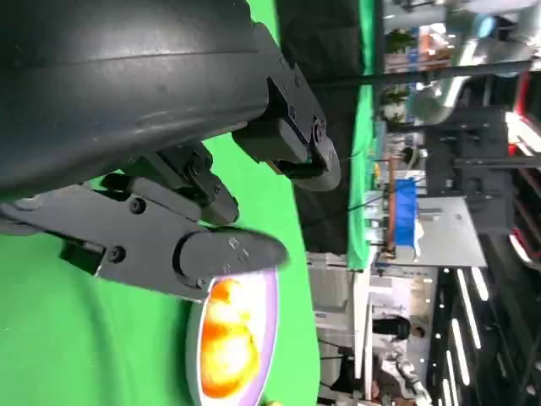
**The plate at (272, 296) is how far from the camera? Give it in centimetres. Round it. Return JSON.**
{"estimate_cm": 44}

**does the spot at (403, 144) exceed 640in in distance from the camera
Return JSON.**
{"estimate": false}

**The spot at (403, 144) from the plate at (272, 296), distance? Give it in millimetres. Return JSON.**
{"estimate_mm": 7332}

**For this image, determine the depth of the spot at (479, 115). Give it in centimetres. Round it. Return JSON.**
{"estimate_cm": 231}

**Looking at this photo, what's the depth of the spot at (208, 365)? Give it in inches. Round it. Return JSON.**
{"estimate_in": 11}

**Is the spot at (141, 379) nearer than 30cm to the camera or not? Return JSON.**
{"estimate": true}

